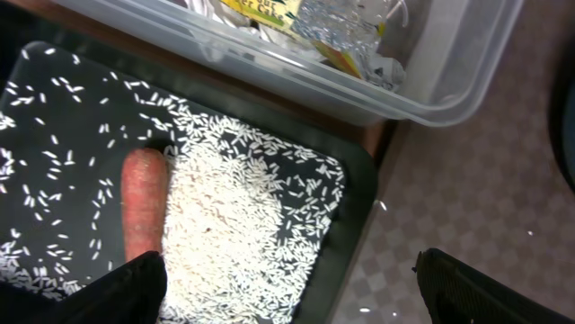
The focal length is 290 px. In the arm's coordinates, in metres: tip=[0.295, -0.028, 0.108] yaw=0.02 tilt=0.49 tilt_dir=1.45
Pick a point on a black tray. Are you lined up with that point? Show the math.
Black tray: at (24, 28)
Where the gripper would land: (276, 214)
Error right in the picture ≈ -0.174 m
Error up in the picture ≈ 0.128 m
Picture right, in the arm's axes = (cos(yaw), sin(yaw)) = (cos(0.02), sin(0.02)) = (1.000, 0.020)
Picture up, in the arm's axes = (-sin(yaw), cos(yaw)) = (-0.020, 1.000)
Move = error right × picture right + error up × picture up = -0.174 × (1.000, 0.020) + 0.128 × (-0.020, 1.000) = (-0.177, 0.125) m
Target = tip + move = (0.295, -0.028) + (-0.177, 0.125) = (0.118, 0.097) m
Distance to move = √((-0.177)² + 0.125²) = 0.217 m
Lined up (within 0.02 m)? 0.217 ≥ 0.02, so no
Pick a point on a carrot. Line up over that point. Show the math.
Carrot: at (145, 170)
Where the gripper would land: (276, 214)
Error right in the picture ≈ -0.082 m
Error up in the picture ≈ 0.030 m
Picture right, in the arm's axes = (cos(yaw), sin(yaw)) = (cos(0.02), sin(0.02)) = (1.000, 0.020)
Picture up, in the arm's axes = (-sin(yaw), cos(yaw)) = (-0.020, 1.000)
Move = error right × picture right + error up × picture up = -0.082 × (1.000, 0.020) + 0.030 × (-0.020, 1.000) = (-0.083, 0.028) m
Target = tip + move = (0.295, -0.028) + (-0.083, 0.028) = (0.212, 0.000) m
Distance to move = √((-0.083)² + 0.028²) = 0.088 m
Lined up before the move (within 0.02 m)? 0.088 ≥ 0.02, so no
